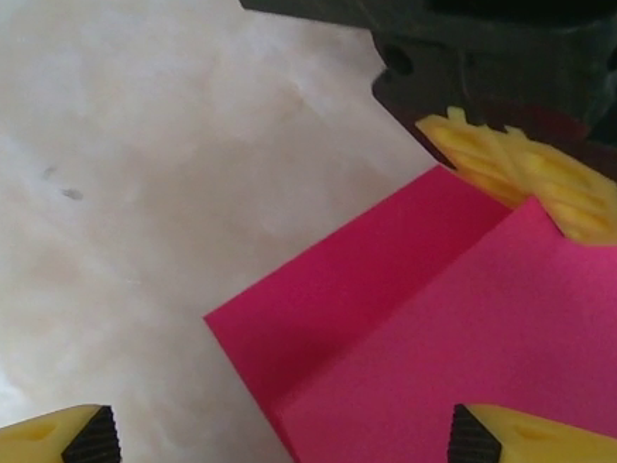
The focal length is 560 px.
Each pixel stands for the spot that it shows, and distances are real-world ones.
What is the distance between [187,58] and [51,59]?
42mm

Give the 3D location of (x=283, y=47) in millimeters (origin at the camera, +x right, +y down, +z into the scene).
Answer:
(-8, -61, 182)

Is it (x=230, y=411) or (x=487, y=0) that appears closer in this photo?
(x=487, y=0)

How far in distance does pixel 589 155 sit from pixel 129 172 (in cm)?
12.5

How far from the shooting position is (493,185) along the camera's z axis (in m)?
0.13

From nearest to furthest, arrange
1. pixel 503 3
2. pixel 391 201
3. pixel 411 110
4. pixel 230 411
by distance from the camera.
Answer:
pixel 503 3 < pixel 411 110 < pixel 230 411 < pixel 391 201

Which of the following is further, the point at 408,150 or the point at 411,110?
the point at 408,150

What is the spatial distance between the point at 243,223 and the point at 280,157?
24mm

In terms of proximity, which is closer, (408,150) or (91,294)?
(91,294)

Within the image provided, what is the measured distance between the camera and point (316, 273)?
0.16m

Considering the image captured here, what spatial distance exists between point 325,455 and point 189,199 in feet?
0.27

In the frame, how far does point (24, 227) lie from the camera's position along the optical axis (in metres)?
0.16

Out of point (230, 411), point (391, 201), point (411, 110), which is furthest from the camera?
point (391, 201)

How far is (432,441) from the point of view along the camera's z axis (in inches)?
5.73

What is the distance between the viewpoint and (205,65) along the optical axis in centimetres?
17.6

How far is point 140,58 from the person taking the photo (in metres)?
0.17

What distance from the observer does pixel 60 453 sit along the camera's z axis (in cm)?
7.2

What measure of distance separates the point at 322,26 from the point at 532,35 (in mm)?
128

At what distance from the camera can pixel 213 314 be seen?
158 mm

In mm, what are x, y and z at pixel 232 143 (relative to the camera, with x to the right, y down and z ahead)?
(-24, -27, 171)

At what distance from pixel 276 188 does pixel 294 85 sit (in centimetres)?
3.6

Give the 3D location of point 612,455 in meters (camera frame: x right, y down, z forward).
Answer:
(0.039, 0.029, 0.074)

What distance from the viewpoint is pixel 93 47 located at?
17.2 centimetres
